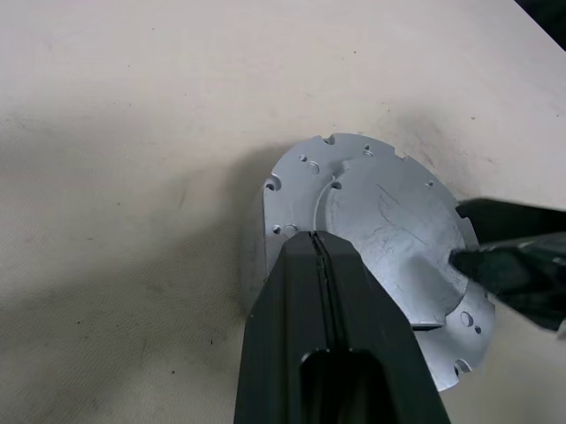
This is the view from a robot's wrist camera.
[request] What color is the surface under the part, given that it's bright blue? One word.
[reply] Beige
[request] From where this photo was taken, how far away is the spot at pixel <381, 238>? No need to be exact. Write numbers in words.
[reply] Twelve centimetres
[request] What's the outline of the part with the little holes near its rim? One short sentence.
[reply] It's mostly round, with a flat cut along one side.
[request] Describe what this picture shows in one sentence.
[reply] A scratched grey disc-like part with small holes and notches around its rim sits on a pale beige surface, with dark gripper fingers reaching in from the bottom and right.
